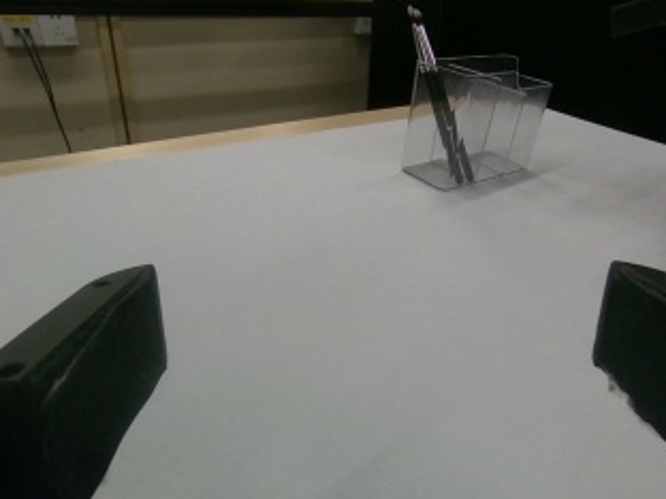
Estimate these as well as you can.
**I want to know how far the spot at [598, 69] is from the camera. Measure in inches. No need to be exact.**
39

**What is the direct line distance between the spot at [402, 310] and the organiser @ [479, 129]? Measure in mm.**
206

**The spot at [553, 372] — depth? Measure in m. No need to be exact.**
0.23

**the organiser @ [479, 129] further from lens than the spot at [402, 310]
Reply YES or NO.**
YES

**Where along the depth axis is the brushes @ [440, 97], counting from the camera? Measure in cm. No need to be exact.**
38

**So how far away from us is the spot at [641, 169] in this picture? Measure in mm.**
494

